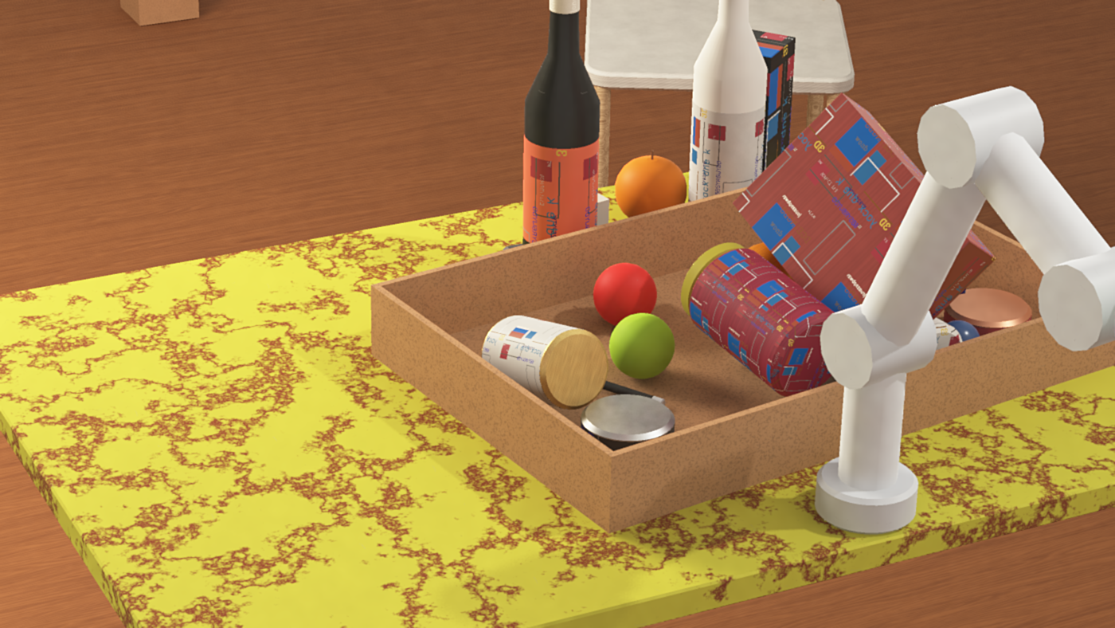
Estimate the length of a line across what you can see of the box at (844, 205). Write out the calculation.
Physical size ≈ 15.4 cm
Edge pixels: (783, 267), (900, 149)
Size in pixels = √((900 - 783)² + (267 - 149)²) = 166 px
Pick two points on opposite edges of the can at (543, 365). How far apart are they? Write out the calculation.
Physical size ≈ 6.8 cm
Edge pixels: (536, 396), (553, 323)
Size in pixels = √((553 - 536)² + (396 - 323)²) = 75 px
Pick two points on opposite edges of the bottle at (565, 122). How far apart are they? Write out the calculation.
Physical size ≈ 7.5 cm
Edge pixels: (524, 122), (599, 123)
Size in pixels = √((599 - 524)² + (123 - 122)²) = 75 px
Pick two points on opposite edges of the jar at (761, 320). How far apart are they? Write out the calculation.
Physical size ≈ 8.7 cm
Edge pixels: (733, 355), (793, 281)
Size in pixels = √((793 - 733)² + (355 - 281)²) = 95 px
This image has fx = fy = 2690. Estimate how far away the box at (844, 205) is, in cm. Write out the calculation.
Depth = focal length · physical size / size in pixels = 2690 · 15.4 / 166 = 249.6 cm
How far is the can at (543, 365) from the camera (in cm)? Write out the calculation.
Depth = focal length · physical size / size in pixels = 2690 · 6.8 / 75 = 243.9 cm
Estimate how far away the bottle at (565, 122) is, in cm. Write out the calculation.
Depth = focal length · physical size / size in pixels = 2690 · 7.5 / 75 = 269.0 cm
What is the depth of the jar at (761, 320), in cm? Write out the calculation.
Depth = focal length · physical size / size in pixels = 2690 · 8.7 / 95 = 246.3 cm
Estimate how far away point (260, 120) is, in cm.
535.9
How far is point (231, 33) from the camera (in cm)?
580.7
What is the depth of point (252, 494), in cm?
235.3
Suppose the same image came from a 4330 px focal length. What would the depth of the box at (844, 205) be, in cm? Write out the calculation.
Depth = focal length · physical size / size in pixels = 4330 · 15.4 / 166 = 401.7 cm
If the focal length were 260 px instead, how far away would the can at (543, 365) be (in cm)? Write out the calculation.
Depth = focal length · physical size / size in pixels = 260 · 6.8 / 75 = 23.6 cm
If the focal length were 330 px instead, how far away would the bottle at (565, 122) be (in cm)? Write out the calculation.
Depth = focal length · physical size / size in pixels = 330 · 7.5 / 75 = 33.0 cm
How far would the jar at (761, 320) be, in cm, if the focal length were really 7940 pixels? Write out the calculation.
Depth = focal length · physical size / size in pixels = 7940 · 8.7 / 95 = 727.1 cm
